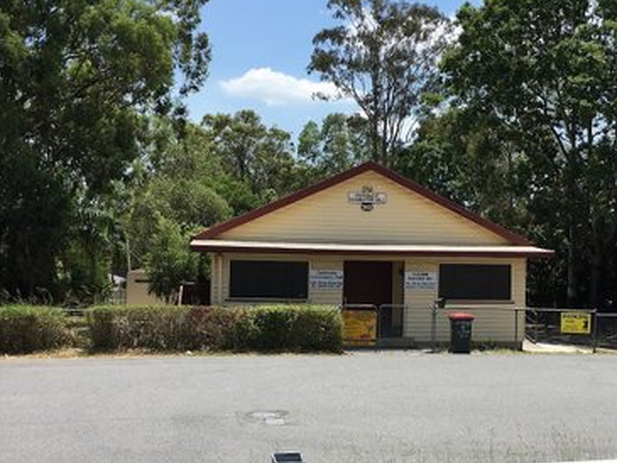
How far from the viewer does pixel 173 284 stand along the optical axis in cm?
3273

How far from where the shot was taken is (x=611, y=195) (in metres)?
33.0

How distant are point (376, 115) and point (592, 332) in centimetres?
2945

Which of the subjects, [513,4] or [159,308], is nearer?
[159,308]

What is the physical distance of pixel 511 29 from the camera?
3379 centimetres

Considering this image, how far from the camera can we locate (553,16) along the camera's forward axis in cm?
3393

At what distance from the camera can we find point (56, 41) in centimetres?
2564

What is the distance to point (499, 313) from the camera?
25.0 metres

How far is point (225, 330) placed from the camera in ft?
64.7

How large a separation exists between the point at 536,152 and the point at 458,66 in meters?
4.92

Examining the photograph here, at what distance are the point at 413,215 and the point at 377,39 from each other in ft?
81.7

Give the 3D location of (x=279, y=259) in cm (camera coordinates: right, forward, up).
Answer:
(-80, 2462, -78)

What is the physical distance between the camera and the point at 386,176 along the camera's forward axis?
25880 mm

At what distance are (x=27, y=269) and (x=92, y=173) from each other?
3572mm

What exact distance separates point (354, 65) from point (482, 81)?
15.3m

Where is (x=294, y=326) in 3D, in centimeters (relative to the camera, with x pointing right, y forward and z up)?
(-29, 1992, -218)

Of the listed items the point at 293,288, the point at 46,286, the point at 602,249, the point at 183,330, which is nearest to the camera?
the point at 183,330

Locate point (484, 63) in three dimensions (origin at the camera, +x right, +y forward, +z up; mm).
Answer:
(7142, 34405, 6847)

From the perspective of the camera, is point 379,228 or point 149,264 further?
point 149,264

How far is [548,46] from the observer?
33.7 m

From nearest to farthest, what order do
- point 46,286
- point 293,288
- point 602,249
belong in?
point 293,288 → point 46,286 → point 602,249

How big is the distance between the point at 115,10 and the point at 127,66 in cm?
169

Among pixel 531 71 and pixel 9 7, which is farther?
pixel 531 71
